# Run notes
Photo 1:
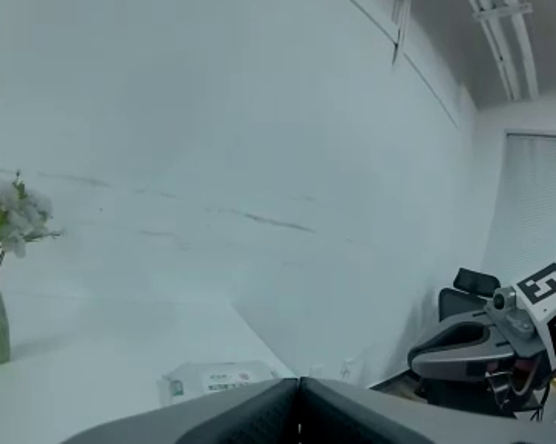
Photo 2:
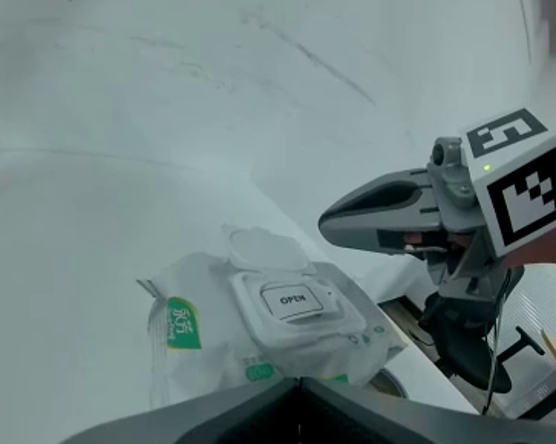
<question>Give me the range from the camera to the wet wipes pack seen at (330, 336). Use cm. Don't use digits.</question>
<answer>fourteen centimetres</answer>
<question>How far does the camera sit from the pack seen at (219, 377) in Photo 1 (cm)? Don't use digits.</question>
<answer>thirty-four centimetres</answer>
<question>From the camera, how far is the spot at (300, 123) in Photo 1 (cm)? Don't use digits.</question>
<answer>eighty-nine centimetres</answer>
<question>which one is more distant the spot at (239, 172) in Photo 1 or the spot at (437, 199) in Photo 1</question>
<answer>the spot at (437, 199) in Photo 1</answer>
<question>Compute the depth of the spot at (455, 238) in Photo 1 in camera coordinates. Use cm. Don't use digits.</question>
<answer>one hundred eighty-nine centimetres</answer>
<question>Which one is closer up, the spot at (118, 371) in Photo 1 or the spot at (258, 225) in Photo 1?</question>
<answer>the spot at (118, 371) in Photo 1</answer>
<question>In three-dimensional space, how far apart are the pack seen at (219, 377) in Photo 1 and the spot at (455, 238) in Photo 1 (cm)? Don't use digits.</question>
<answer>two hundred forty centimetres</answer>
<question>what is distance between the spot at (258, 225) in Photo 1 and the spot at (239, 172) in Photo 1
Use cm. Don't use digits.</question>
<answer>twenty centimetres</answer>
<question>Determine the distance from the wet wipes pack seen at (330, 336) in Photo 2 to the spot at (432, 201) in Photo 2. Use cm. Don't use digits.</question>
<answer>thirteen centimetres</answer>
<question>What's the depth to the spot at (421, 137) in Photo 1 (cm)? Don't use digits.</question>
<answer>one hundred thirty-six centimetres</answer>
